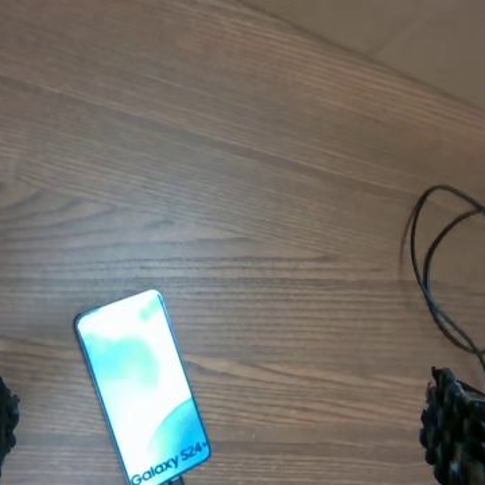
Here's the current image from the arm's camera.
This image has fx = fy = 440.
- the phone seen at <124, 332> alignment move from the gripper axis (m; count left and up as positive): [+0.084, -0.158]
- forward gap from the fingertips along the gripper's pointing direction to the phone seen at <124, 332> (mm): 229
